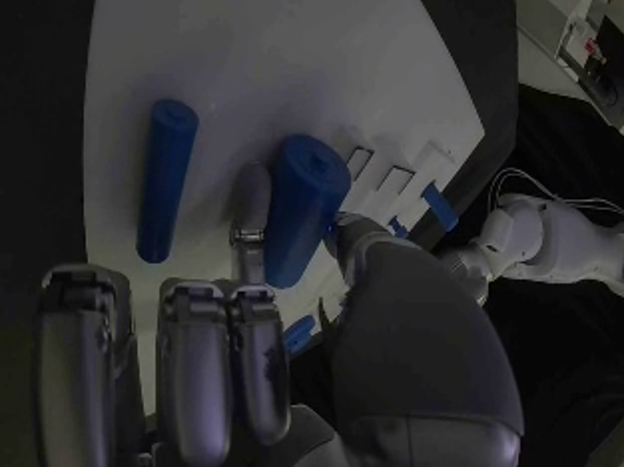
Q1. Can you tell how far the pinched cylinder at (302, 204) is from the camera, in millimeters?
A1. ~102 millimeters.

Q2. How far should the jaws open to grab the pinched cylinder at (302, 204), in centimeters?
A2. ~3 centimeters.

